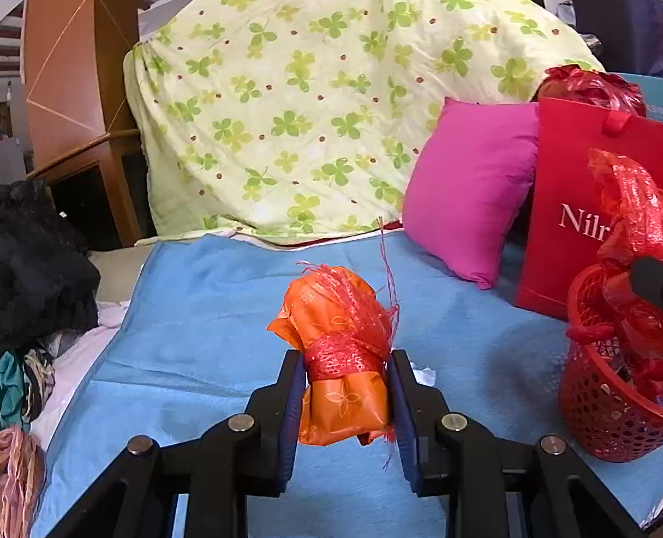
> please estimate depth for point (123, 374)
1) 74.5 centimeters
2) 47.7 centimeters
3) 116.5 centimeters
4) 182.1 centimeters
2)
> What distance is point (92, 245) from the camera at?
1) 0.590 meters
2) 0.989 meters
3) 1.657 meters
2)
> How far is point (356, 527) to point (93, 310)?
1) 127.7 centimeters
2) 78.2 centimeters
2)
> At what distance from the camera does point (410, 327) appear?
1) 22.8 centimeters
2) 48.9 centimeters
2)
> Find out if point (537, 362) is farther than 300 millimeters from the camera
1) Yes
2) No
1)
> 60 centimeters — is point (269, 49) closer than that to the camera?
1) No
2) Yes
1)
